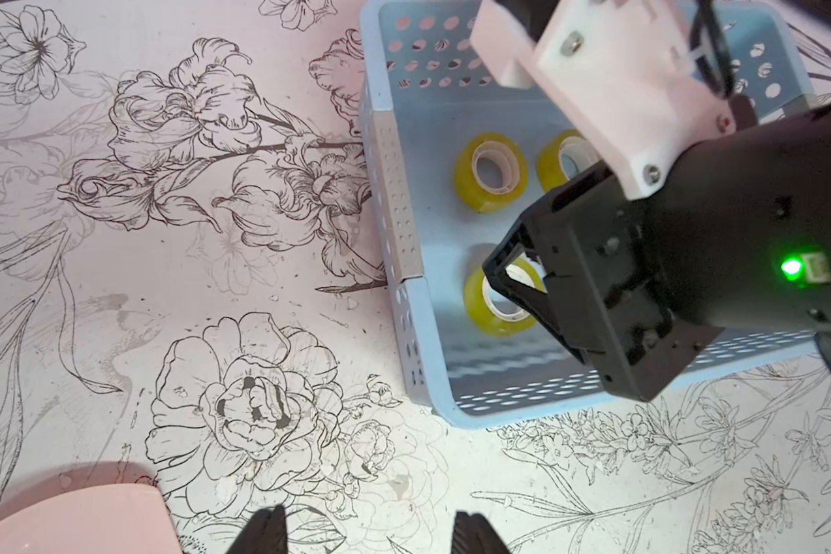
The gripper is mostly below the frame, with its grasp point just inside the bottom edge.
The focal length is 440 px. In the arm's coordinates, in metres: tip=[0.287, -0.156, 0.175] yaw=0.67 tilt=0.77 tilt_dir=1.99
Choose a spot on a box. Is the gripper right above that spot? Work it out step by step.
Box: at (405, 228)
Going straight down, the gripper lands at: (306, 463)
Offset right in the image ≈ 0.034 m
Offset up in the image ≈ 0.101 m
Image right, in the arm's axes = (cos(yaw), sin(yaw)) = (cos(0.67), sin(0.67)) = (0.784, 0.621)
Image up, in the arm's axes = (-sin(yaw), cos(yaw)) = (-0.621, 0.784)
Move = offset right · image right + offset up · image up = 0.034 · (0.784, 0.621) + 0.101 · (-0.621, 0.784) = (-0.036, 0.100) m
Target = tip + move = (0.287, -0.156) + (-0.036, 0.100) = (0.251, -0.056) m
Distance to move = √((-0.036)² + 0.100²) = 0.106 m
Lined up (within 0.02 m)? 0.106 ≥ 0.02, so no
